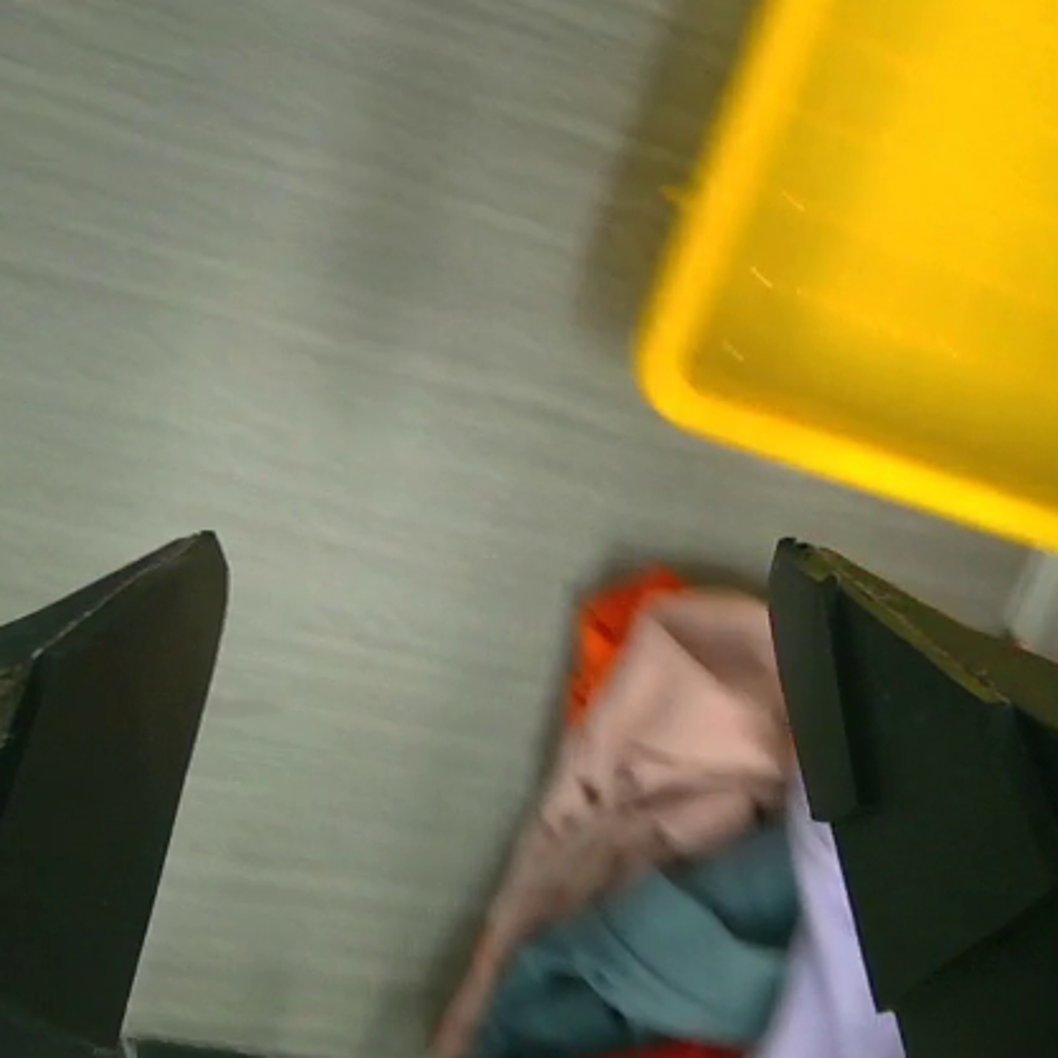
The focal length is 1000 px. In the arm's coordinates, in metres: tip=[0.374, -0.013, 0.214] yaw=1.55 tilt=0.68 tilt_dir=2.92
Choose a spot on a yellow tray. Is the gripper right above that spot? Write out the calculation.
Yellow tray: at (995, 272)
Spot straight below the gripper: (419, 380)
Gap right in the picture ≈ 0.206 m
Gap up in the picture ≈ 0.037 m
Picture right, in the arm's axes = (cos(yaw), sin(yaw)) = (cos(1.55), sin(1.55)) = (0.021, 1.000)
Picture up, in the arm's axes = (-sin(yaw), cos(yaw)) = (-1.000, 0.021)
Move = gap right · picture right + gap up · picture up = 0.206 · (0.021, 1.000) + 0.037 · (-1.000, 0.021) = (-0.033, 0.207) m
Target = tip + move = (0.374, -0.013) + (-0.033, 0.207) = (0.341, 0.194) m
Distance to move = √((-0.033)² + 0.207²) = 0.210 m
Lined up (within 0.02 m)? 0.210 ≥ 0.02, so no
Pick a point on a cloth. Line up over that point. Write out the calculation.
Cloth: at (673, 764)
Spot straight below the gripper: (419, 380)
Gap right in the picture ≈ 0.081 m
Gap up in the picture ≈ -0.124 m
Picture right, in the arm's axes = (cos(yaw), sin(yaw)) = (cos(1.55), sin(1.55)) = (0.021, 1.000)
Picture up, in the arm's axes = (-sin(yaw), cos(yaw)) = (-1.000, 0.021)
Move = gap right · picture right + gap up · picture up = 0.081 · (0.021, 1.000) + (-0.124) · (-1.000, 0.021) = (0.126, 0.078) m
Target = tip + move = (0.374, -0.013) + (0.126, 0.078) = (0.500, 0.065) m
Distance to move = √(0.126² + 0.078²) = 0.148 m
Already lined up (within 0.02 m)? 0.148 ≥ 0.02, so no
